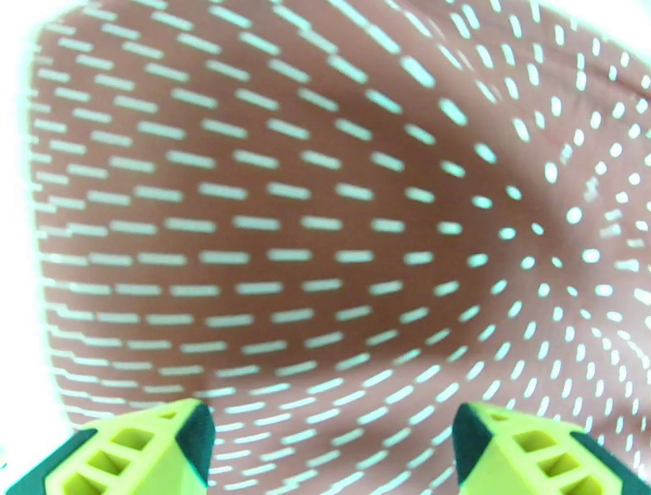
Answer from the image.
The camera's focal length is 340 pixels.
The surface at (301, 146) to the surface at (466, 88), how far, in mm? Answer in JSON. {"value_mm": 60}
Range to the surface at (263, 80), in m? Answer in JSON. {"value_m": 0.095}
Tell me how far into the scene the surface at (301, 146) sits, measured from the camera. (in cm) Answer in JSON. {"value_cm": 10.1}
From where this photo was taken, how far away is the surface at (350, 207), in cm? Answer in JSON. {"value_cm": 10.5}
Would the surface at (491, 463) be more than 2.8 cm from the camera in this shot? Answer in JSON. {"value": true}
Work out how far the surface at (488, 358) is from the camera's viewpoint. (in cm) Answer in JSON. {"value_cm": 11.9}
